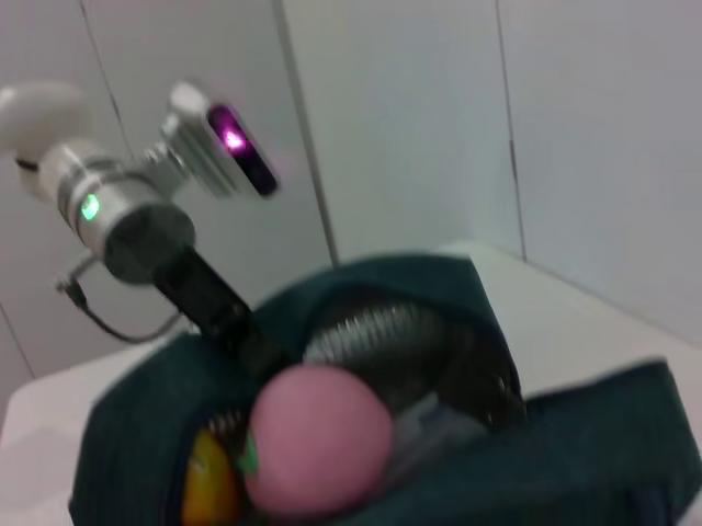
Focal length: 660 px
> Which is the far one, point 328,195 or point 332,119?
Looks like point 328,195.
> Which is the far one, point 358,172 or point 26,406?
Looks like point 358,172.
> Next, the distance between point 332,119 and point 235,50. Use feet.
Approximately 1.0 feet.
